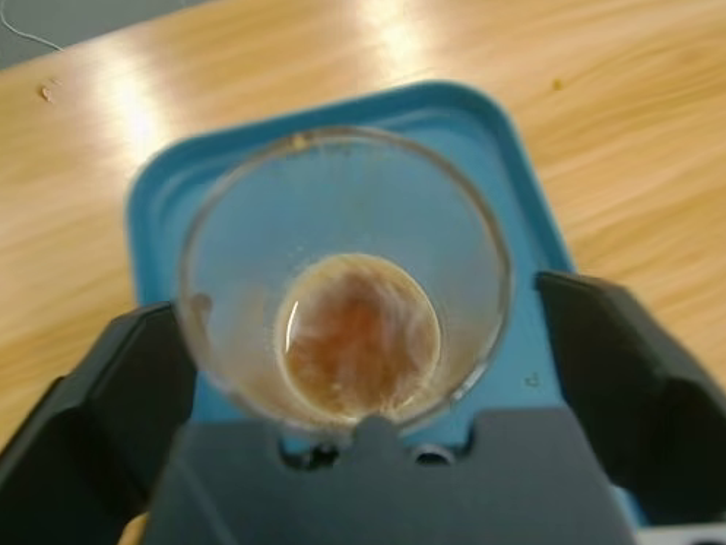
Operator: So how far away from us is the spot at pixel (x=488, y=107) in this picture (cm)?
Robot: It's roughly 20.4 cm from the lens.
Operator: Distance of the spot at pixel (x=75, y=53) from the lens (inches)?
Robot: The spot at pixel (x=75, y=53) sits about 9.4 in away.
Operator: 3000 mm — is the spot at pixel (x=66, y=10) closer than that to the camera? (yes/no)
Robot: Yes
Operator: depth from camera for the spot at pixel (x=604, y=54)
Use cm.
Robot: Roughly 22.8 cm from the viewpoint.
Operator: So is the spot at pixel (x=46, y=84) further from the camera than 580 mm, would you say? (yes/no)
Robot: No
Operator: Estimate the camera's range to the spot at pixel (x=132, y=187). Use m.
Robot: The spot at pixel (x=132, y=187) sits about 0.192 m away.
